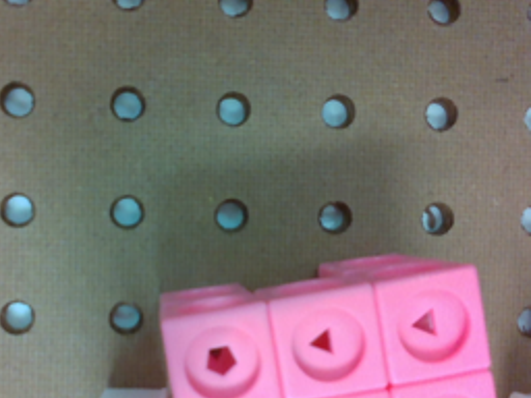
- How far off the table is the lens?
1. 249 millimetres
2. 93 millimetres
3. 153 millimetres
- 3
